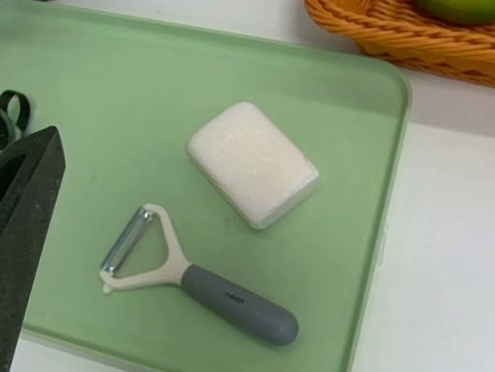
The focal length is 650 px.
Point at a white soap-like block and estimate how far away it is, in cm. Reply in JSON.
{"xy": [247, 157], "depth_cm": 45.8}
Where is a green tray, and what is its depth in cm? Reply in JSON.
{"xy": [128, 80], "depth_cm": 53.0}
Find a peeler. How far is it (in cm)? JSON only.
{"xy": [239, 303], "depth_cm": 41.9}
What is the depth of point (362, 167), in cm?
47.2
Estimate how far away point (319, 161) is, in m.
0.48
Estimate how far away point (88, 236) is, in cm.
47.5
